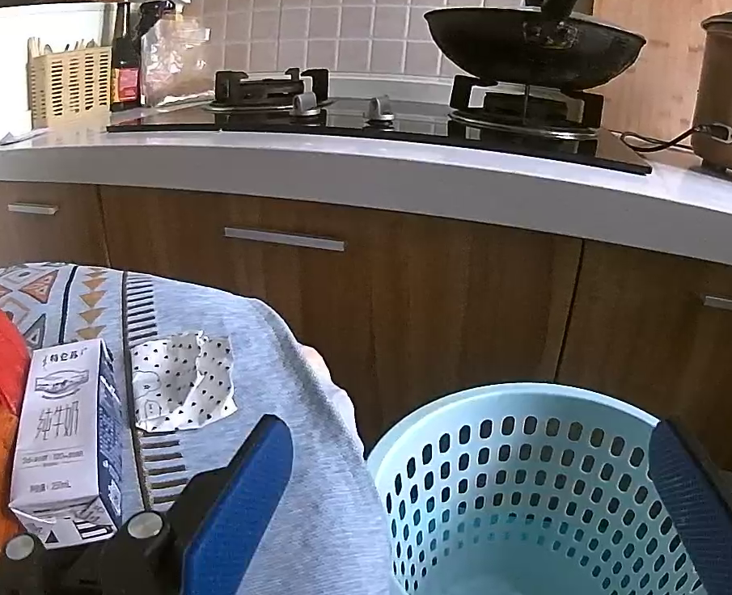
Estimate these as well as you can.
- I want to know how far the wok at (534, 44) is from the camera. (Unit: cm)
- 49.0 centimeters
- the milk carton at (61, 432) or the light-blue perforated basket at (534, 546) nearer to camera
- the milk carton
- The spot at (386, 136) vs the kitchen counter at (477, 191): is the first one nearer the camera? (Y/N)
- N
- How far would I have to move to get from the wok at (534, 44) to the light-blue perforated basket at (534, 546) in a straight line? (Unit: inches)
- 21.8 inches
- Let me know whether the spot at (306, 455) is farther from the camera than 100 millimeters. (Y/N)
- Y
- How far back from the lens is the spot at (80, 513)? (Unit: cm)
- 19.3 centimeters
